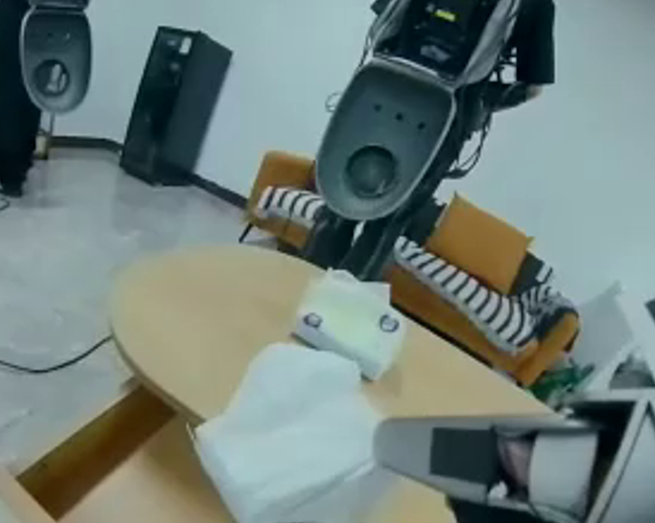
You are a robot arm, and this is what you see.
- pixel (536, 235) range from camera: 199 centimetres
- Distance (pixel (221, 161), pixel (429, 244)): 162 centimetres
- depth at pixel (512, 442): 11 centimetres
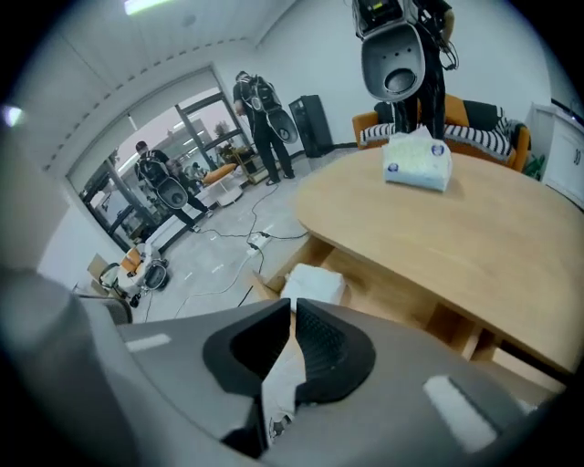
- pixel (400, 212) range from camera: 20 centimetres
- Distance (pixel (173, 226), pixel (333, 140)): 337 centimetres
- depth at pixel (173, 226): 205 centimetres
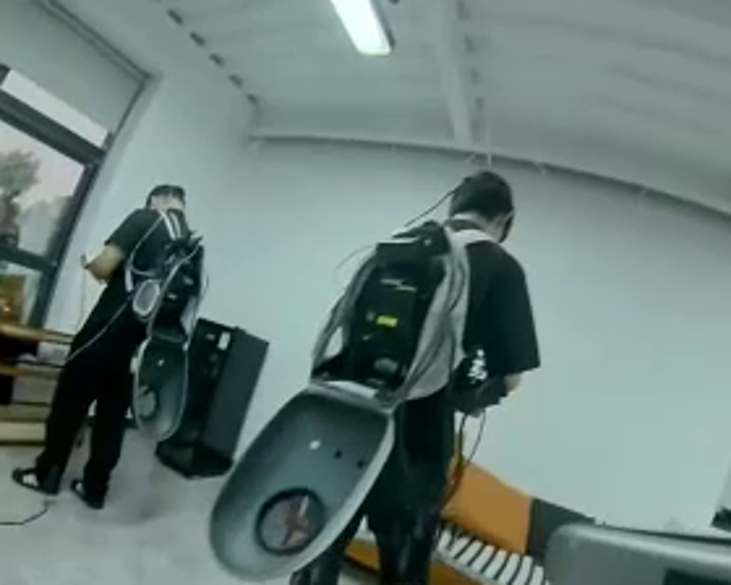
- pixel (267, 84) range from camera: 301 centimetres
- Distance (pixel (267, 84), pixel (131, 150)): 113 centimetres
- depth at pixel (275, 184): 324 centimetres
